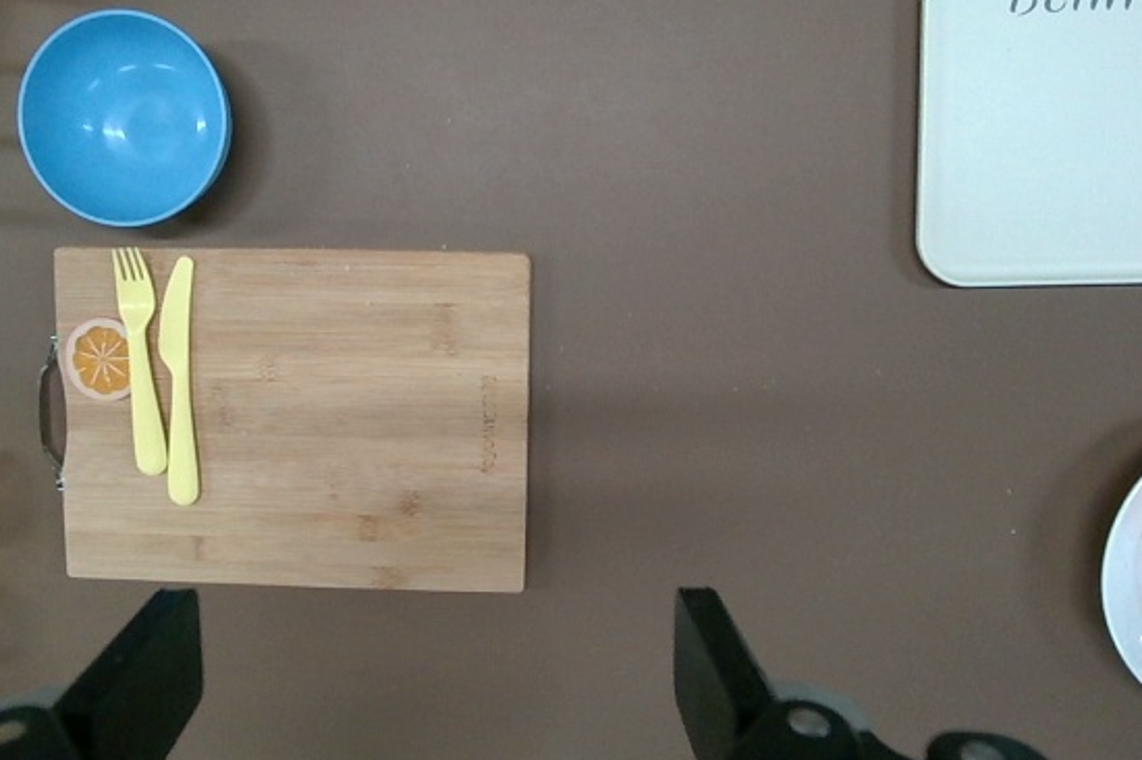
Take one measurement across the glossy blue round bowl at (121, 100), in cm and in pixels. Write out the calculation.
True size ≈ 13.5 cm
Edge pixels: (124, 11), (124, 225)
Size in the image = 225 - 11 = 214 px
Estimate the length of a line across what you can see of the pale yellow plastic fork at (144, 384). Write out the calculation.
True size ≈ 16.0 cm
Edge pixels: (131, 247), (153, 475)
Size in the image = sqrt((153 - 131)^2 + (475 - 247)^2) = 229 px
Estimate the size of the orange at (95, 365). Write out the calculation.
True size ≈ 5.6 cm
Edge pixels: (93, 320), (98, 399)
Size in the image = sqrt((98 - 93)^2 + (399 - 320)^2) = 79 px
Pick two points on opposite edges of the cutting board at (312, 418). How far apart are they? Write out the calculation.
True size ≈ 32.4 cm
Edge pixels: (66, 413), (525, 423)
Size in the image = sqrt((525 - 66)^2 + (423 - 413)^2) = 459 px
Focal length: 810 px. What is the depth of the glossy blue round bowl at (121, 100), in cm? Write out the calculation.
Distance = focal length * true size / size in the image = 810 * 13.5 / 214 = 51.1 cm
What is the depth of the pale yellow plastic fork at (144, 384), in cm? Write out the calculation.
Distance = focal length * true size / size in the image = 810 * 16.0 / 229 = 56.6 cm
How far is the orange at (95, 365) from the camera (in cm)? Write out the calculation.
Distance = focal length * true size / size in the image = 810 * 5.6 / 79 = 57.4 cm
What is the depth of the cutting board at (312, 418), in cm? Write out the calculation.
Distance = focal length * true size / size in the image = 810 * 32.4 / 459 = 57.2 cm
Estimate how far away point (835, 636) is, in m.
0.574
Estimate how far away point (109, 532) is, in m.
0.574
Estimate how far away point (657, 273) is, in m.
0.556
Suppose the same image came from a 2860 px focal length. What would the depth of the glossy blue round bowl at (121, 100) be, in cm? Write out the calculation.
Distance = focal length * true size / size in the image = 2860 * 13.5 / 214 = 180.4 cm
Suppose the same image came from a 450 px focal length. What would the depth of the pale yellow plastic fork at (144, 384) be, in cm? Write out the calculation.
Distance = focal length * true size / size in the image = 450 * 16.0 / 229 = 31.4 cm
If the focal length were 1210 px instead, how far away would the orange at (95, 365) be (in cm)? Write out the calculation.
Distance = focal length * true size / size in the image = 1210 * 5.6 / 79 = 85.8 cm
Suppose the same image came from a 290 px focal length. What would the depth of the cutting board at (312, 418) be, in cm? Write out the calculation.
Distance = focal length * true size / size in the image = 290 * 32.4 / 459 = 20.5 cm
